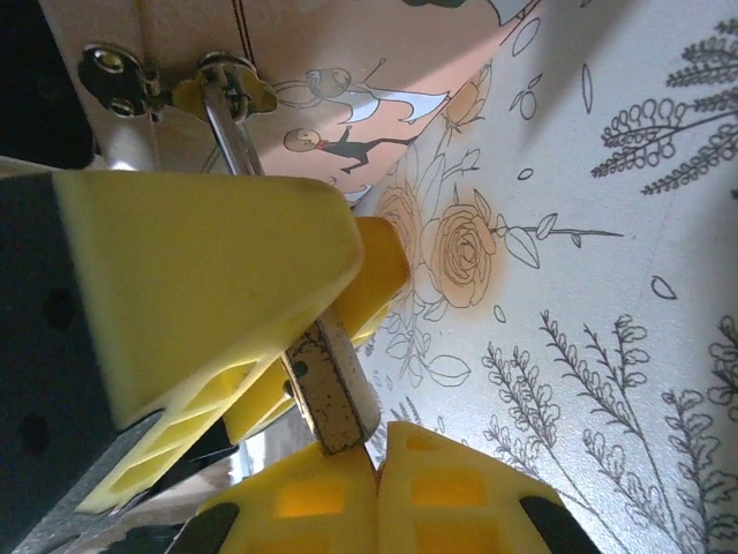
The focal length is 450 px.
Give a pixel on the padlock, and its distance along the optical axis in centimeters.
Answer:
[331, 398], 7.7 centimeters

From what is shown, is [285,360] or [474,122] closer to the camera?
[285,360]

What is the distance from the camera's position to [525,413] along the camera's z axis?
9.1 centimetres

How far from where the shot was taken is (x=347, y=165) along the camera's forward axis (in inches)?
5.72

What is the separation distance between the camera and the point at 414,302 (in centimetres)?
13.6

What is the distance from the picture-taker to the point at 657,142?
6.4 centimetres

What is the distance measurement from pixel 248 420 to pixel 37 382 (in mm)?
51

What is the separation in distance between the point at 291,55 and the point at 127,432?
0.262ft

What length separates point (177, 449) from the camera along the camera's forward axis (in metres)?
0.078

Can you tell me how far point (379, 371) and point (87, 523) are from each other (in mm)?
101

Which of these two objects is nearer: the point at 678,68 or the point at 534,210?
the point at 678,68

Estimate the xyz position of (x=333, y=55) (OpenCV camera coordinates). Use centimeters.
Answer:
(-0.8, -4.9, 9.9)

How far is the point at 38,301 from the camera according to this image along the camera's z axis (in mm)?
60

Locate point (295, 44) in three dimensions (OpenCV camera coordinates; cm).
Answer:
(-1.6, -4.9, 9.4)

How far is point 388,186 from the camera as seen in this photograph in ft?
0.504

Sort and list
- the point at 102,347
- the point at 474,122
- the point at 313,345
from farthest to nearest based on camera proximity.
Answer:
1. the point at 474,122
2. the point at 313,345
3. the point at 102,347

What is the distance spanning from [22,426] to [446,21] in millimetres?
101

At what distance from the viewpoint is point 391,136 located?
0.434ft
